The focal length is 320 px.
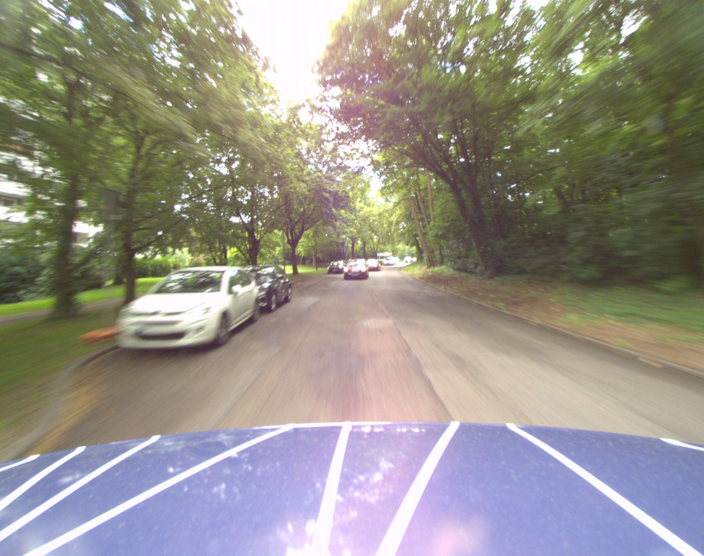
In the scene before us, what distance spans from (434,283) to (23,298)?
1057 inches

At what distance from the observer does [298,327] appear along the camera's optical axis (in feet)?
26.7

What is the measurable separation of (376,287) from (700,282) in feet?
45.1

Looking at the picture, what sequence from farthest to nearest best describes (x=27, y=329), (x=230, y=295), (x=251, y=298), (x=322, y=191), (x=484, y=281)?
(x=322, y=191) → (x=484, y=281) → (x=27, y=329) → (x=251, y=298) → (x=230, y=295)

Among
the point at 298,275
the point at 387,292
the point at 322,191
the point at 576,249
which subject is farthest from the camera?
the point at 298,275

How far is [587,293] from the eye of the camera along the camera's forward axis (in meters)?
9.39

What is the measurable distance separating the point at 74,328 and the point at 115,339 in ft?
15.6

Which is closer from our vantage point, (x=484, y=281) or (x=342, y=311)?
(x=342, y=311)

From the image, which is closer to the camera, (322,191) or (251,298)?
(251,298)

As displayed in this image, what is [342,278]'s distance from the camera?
2778 centimetres

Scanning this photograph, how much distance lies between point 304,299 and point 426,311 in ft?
20.4

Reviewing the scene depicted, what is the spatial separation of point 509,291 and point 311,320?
765cm

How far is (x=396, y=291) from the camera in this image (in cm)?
1746

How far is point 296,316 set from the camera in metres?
9.98

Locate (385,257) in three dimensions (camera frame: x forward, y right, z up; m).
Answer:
(74.21, 7.76, 4.77)

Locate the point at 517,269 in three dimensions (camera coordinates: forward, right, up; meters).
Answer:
(13.78, 7.12, 0.36)

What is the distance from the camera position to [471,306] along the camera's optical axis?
11.3m

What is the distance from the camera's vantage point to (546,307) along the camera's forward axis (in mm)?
8989

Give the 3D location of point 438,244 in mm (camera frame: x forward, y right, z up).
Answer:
(24723, 6720, 2654)

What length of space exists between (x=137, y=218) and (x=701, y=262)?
15.9 m

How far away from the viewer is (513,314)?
9.14 m

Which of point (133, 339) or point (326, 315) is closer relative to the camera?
point (133, 339)

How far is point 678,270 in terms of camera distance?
8070 millimetres
